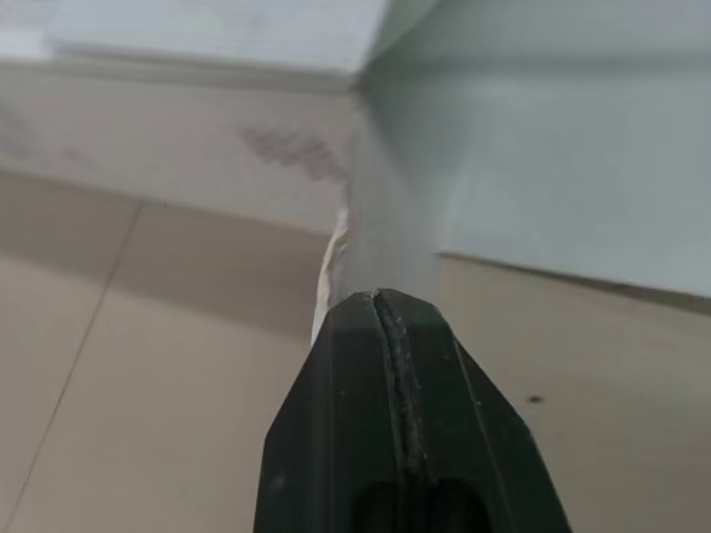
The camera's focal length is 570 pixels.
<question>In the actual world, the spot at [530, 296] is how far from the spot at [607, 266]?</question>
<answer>0.024 m.</answer>
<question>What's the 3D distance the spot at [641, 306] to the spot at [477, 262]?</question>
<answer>0.048 m.</answer>
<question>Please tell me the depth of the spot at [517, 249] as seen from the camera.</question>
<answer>0.174 m.</answer>
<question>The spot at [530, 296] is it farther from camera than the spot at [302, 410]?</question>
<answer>Yes.</answer>
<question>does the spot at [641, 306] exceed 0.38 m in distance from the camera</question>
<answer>No.</answer>
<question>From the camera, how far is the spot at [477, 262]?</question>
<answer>0.178 m.</answer>
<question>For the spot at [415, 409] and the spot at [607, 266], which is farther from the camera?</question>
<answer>The spot at [607, 266].</answer>
